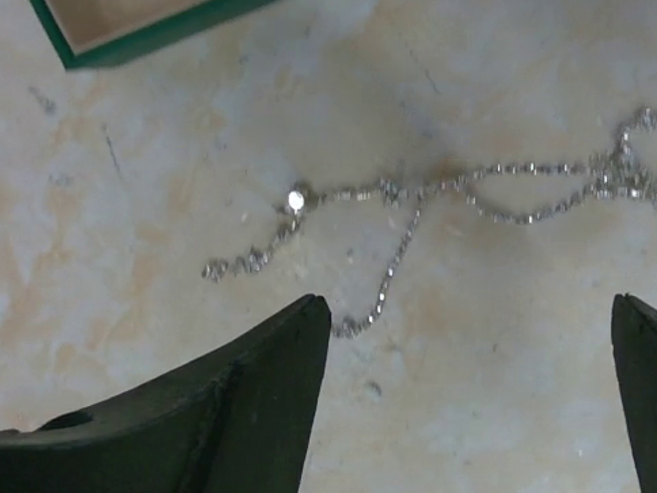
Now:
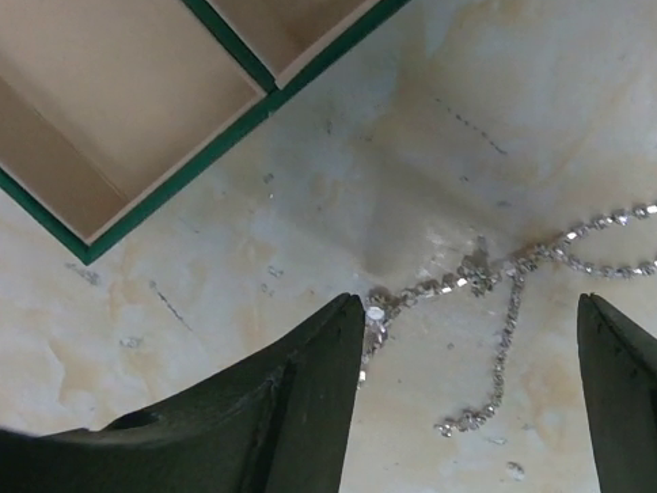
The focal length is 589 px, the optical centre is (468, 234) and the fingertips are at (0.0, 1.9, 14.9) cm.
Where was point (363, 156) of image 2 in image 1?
[327, 64]
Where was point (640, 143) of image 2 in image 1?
[541, 112]
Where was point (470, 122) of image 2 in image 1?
[419, 60]
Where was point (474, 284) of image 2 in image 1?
[386, 199]
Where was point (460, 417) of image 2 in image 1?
[340, 325]
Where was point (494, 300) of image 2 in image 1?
[398, 218]
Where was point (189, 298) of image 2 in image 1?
[133, 149]
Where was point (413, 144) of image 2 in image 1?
[370, 65]
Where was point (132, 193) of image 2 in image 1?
[119, 24]
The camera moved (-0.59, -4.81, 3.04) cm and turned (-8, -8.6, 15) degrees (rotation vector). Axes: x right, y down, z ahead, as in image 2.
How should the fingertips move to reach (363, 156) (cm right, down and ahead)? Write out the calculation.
Same point in image 1: (327, 64)
Lens distortion: small
Without the rotation = (327, 64) rotated by (8, 8.6, -15) degrees = (362, 11)
Disparity in y = 11 - 156 = -145 px
Pixels from centre = 11 - 234 = -223 px
Depth = (focal length * move down - pixels from centre * move ahead) / disparity = (589 * (-4.81) - (-223) * 3.04) / (-145) = (-2833.09 - (-677.92)) / (-145) = -2155.17 / (-145) = 14.9 cm
Right of the camera = (x - centre x) * depth / focal length = (363 - 468) * 14.9 / 589 = -2.7 cm
Down from the camera = (y - centre y) * depth / focal length = (156 - 234) * 14.9 / 589 = -2.0 cm
From the fingertips = (right, down, depth) - fingertips = (-2.7, -2.0, 14.9) - (0.0, 1.9, 14.9) = (-2.7, -3.9, 0.0) cm
Between the fingers? no
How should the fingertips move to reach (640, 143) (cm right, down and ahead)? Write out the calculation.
Same point in image 1: (541, 112)
Lens distortion: small
Without the rotation = (541, 112) rotated by (8, 8.6, -15) degrees = (589, -9)
Disparity in y = -9 - 143 = -152 px
Pixels from centre = -9 - 234 = -243 px
Depth = (focal length * move down - pixels from centre * move ahead) / disparity = (589 * (-4.81) - (-243) * 3.04) / (-152) = (-2833.09 - (-738.72)) / (-152) = -2094.37 / (-152) = 13.8 cm
Right of the camera = (x - centre x) * depth / focal length = (640 - 468) * 13.8 / 589 = 4.0 cm
Down from the camera = (y - centre y) * depth / focal length = (143 - 234) * 13.8 / 589 = -2.1 cm
From the fingertips = (right, down, depth) - fingertips = (4.0, -2.1, 13.8) - (0.0, 1.9, 14.9) = (4.0, -4.0, -1.1) cm
Between the fingers? no
